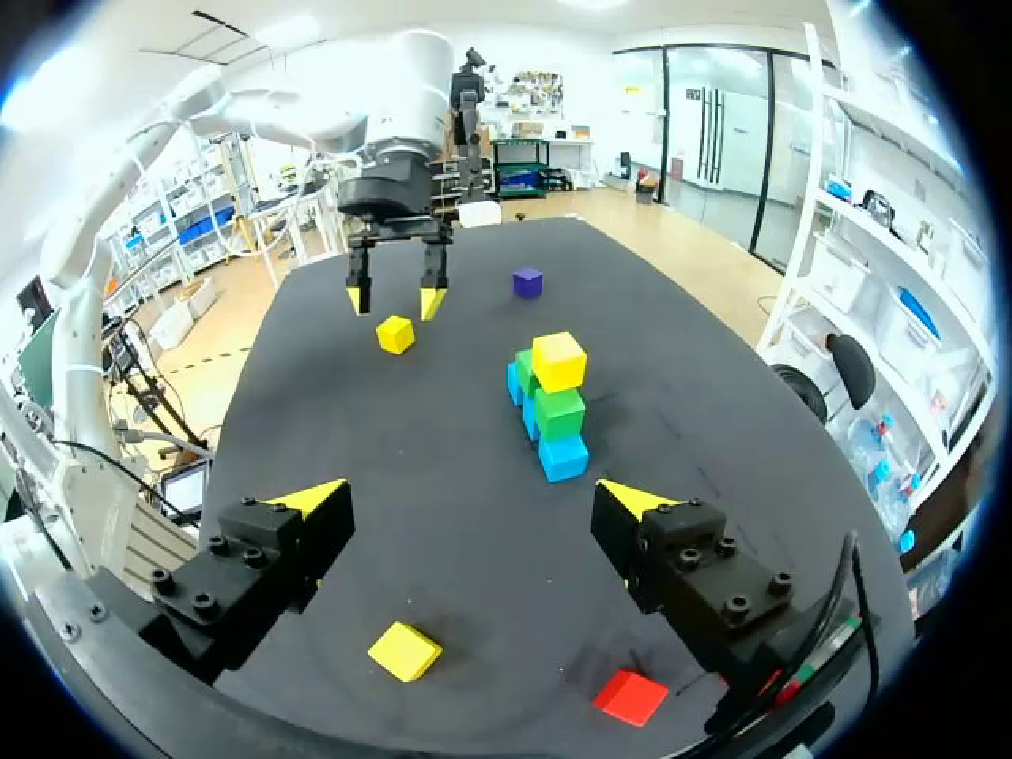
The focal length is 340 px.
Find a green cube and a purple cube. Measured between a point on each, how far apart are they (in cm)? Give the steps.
Green cube: pixel (560, 411), depth ~ 22.9 cm
Purple cube: pixel (528, 280), depth ~ 43.8 cm
Difference across the image ~ 14.9 cm
Depth difference = 43.8 - 22.9 = 20.9 cm
Distance = sqrt(difference across the image**2 + depth difference**2) = sqrt(14.9**2 + 20.9**2) = 25.7 cm
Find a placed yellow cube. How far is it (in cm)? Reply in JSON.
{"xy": [396, 332], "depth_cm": 36.6}
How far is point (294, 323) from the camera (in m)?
0.453
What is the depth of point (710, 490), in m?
0.223
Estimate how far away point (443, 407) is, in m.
0.317
